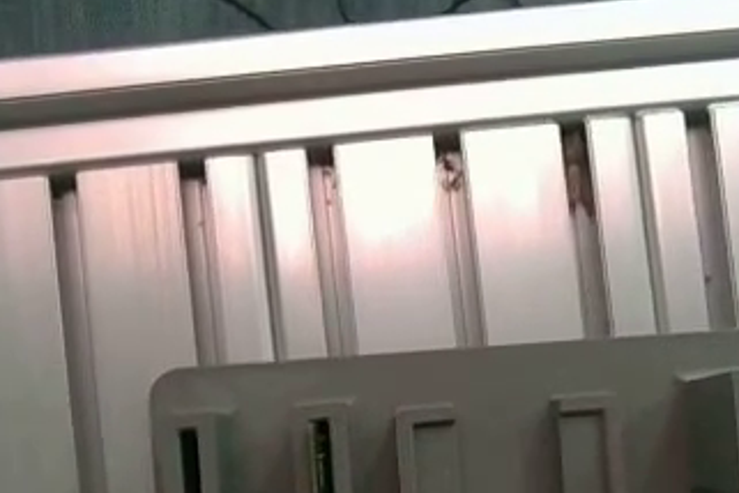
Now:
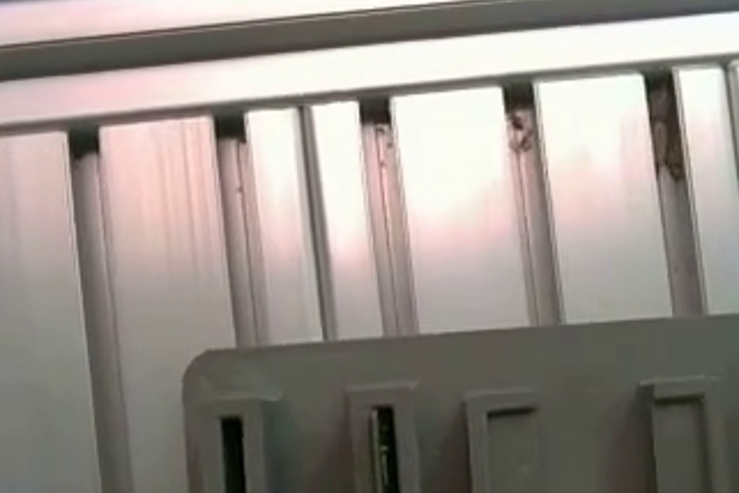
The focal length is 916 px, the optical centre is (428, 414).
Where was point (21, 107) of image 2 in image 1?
[8, 154]
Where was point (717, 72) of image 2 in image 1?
[624, 121]
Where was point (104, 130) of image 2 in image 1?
[81, 174]
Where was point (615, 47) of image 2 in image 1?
[534, 99]
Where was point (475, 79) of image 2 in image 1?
[409, 128]
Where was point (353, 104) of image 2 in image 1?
[301, 151]
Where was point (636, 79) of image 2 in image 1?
[552, 128]
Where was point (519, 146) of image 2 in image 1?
[450, 185]
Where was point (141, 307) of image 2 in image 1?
[114, 330]
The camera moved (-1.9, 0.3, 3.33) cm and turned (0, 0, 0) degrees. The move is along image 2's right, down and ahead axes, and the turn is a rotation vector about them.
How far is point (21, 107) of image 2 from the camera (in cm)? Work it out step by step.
Same point in image 1: (8, 154)
Lens distortion: small
With the camera's turn undone = (8, 154) rotated by (0, 0, 0) degrees = (8, 154)
Disparity in y = 154 - 107 = 47 px
Pixels from centre = 154 - 414 = -260 px
Depth = (focal length * move down - pixels from centre * move ahead) / disparity = (916 * 0.3 - (-260) * 3.33) / 47 = (274.8 - (-865.8)) / 47 = 1140.6 / 47 = 24.3 cm
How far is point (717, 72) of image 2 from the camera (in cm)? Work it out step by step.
Same point in image 1: (624, 121)
Lens distortion: small
With the camera's turn undone = (624, 121) rotated by (0, 0, 0) degrees = (624, 121)
Disparity in x = 624 - 717 = -93 px
Pixels from centre = 624 - 428 = 196 px
Depth = (focal length * move right - pixels from centre * move ahead) / disparity = (916 * (-1.9) - 196 * 3.33) / (-93) = (-1740.4 - 652.68) / (-93) = -2393.08 / (-93) = 25.7 cm
